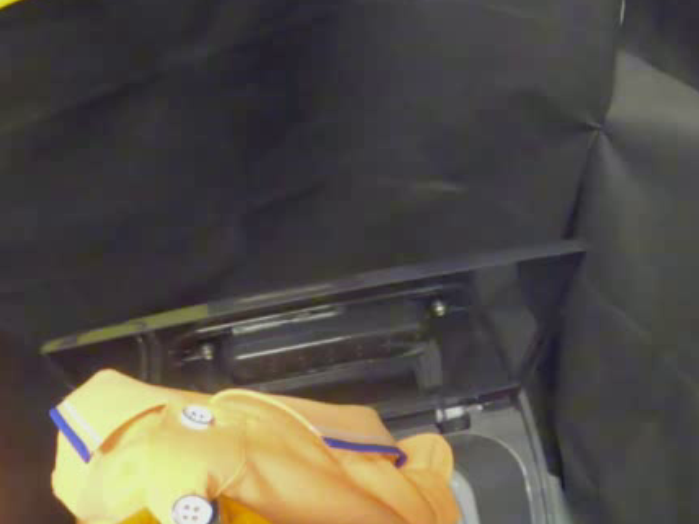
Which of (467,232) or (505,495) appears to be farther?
(467,232)

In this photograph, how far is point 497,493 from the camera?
0.442 m

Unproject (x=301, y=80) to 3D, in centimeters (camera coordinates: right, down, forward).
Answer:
(-5.0, -27.4, 65.9)

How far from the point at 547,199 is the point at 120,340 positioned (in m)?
0.689

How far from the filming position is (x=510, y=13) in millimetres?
574

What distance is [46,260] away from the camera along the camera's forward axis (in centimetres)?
74.8

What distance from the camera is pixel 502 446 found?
45.1 centimetres

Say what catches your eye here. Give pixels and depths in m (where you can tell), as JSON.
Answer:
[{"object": "white button", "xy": [191, 511], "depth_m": 0.112}, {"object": "orange shirt", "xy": [247, 464]}]

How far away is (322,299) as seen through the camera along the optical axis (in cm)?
31.5

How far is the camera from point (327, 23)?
59.5cm

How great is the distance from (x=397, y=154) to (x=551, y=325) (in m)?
0.510

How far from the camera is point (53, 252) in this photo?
2.428 ft

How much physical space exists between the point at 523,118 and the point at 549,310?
1.447 feet

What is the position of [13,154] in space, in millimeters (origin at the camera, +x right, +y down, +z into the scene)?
(-414, -170, 559)

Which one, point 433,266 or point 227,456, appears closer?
point 227,456

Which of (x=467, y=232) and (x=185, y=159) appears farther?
(x=467, y=232)

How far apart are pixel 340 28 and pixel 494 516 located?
645mm

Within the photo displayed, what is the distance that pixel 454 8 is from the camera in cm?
59.4
